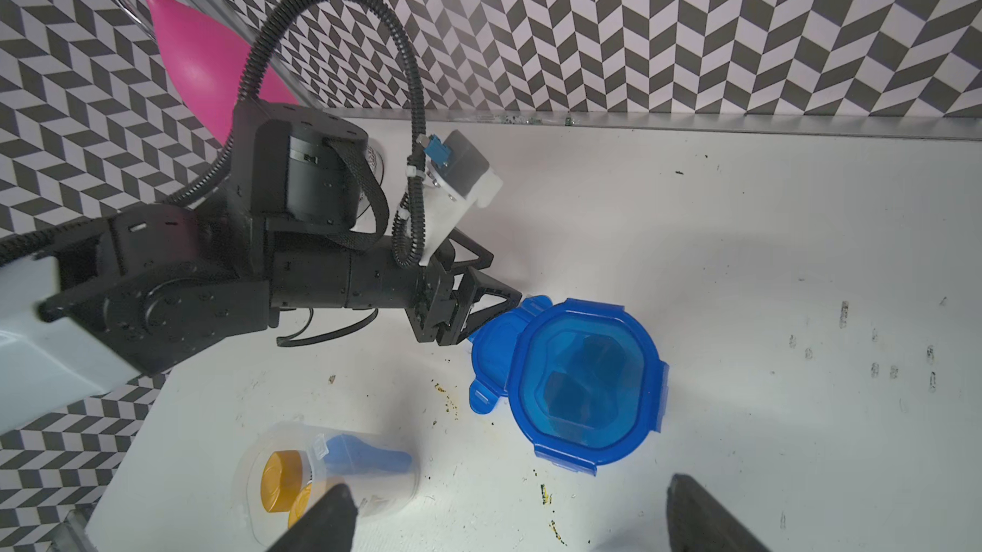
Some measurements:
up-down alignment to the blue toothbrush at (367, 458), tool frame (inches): 6.5 down
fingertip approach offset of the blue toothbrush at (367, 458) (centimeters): 15.4
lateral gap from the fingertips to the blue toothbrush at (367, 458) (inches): 4.1 left
